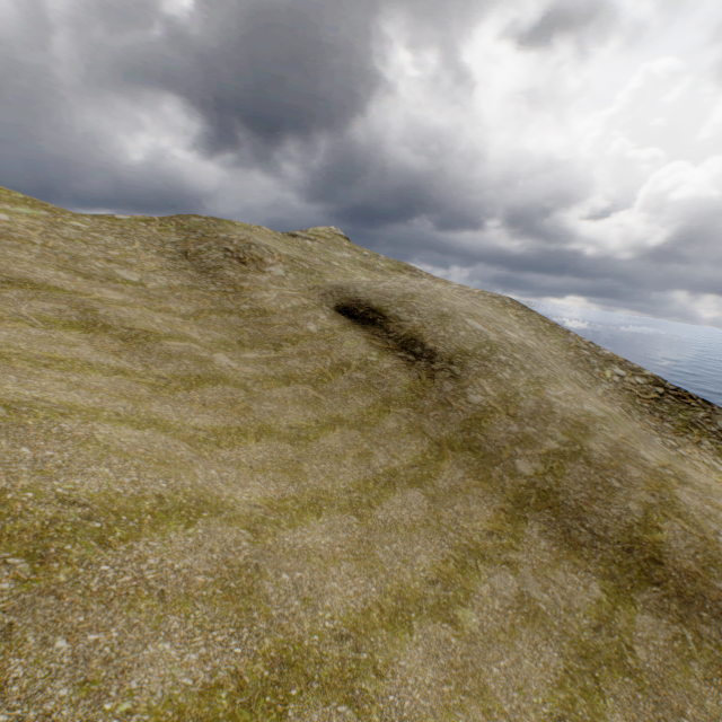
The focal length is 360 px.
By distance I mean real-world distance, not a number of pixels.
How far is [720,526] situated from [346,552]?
12.5 meters

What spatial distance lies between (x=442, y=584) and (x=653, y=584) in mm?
6384

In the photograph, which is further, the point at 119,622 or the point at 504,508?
the point at 504,508

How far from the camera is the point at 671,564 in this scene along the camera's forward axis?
1046 centimetres

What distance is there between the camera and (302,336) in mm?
18766

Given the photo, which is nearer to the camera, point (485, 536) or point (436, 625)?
point (436, 625)

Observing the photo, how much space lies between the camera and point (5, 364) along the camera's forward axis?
798 cm

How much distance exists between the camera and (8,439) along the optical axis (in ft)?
18.8

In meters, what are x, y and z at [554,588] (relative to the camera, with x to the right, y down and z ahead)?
(5.13, 6.03, 9.58)

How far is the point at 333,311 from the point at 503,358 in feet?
33.8

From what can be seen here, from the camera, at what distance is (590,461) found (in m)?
13.6

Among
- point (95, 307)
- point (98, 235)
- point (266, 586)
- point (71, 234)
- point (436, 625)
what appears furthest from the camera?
point (98, 235)

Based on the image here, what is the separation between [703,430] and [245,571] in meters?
35.2

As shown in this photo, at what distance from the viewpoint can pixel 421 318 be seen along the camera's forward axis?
21547 mm

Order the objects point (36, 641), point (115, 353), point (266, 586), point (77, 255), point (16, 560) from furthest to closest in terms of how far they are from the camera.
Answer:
point (77, 255) → point (115, 353) → point (266, 586) → point (16, 560) → point (36, 641)

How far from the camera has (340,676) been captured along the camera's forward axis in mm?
5531

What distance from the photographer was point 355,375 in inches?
662

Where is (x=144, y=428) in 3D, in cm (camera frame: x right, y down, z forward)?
(-502, 156, 838)

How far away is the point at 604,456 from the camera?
14070 mm

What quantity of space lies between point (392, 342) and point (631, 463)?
11688 mm

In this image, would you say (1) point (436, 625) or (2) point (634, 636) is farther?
(2) point (634, 636)

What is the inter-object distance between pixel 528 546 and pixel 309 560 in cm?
702

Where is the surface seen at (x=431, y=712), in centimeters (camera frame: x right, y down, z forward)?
(113, 564, 580)
